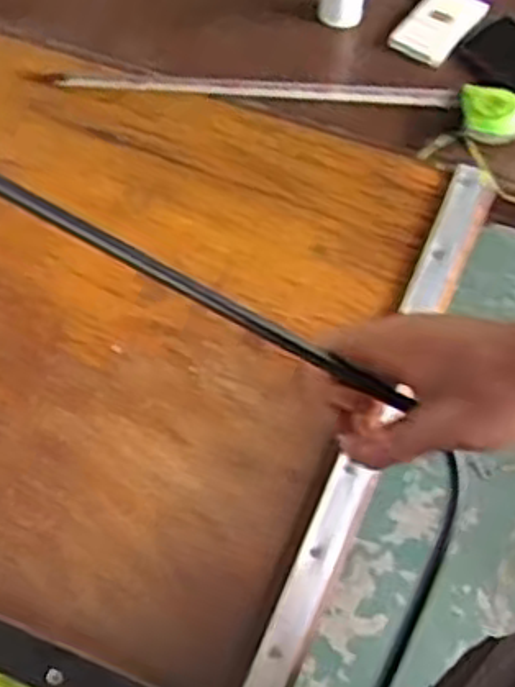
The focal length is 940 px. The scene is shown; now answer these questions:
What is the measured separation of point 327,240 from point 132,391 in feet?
0.819

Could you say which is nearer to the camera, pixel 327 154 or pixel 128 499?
pixel 128 499

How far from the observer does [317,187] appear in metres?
0.979

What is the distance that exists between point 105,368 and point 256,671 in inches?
12.17

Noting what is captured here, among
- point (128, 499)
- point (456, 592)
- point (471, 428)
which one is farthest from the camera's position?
point (456, 592)

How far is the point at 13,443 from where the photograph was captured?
82.2cm

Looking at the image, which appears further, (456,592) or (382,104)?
(456,592)

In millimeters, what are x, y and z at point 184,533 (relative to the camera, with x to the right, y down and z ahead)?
(-62, 162, 783)

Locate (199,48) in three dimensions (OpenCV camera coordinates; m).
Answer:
(-0.066, -0.323, 1.082)

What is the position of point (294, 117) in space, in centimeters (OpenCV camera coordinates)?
(3.7, -23.3, 101.8)

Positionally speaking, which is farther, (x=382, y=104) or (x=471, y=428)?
(x=382, y=104)

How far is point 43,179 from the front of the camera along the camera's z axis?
973mm

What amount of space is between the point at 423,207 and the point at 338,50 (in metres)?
0.226

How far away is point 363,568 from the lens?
1.540 metres

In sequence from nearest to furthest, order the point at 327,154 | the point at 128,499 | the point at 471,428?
the point at 471,428, the point at 128,499, the point at 327,154

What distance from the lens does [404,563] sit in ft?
5.057

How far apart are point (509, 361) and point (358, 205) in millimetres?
458

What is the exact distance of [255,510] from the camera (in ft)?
2.595

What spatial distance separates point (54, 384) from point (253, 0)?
0.547 meters

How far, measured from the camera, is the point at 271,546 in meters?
0.775

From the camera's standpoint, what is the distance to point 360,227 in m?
0.947

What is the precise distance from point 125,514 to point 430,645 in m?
0.850

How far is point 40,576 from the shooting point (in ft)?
2.491
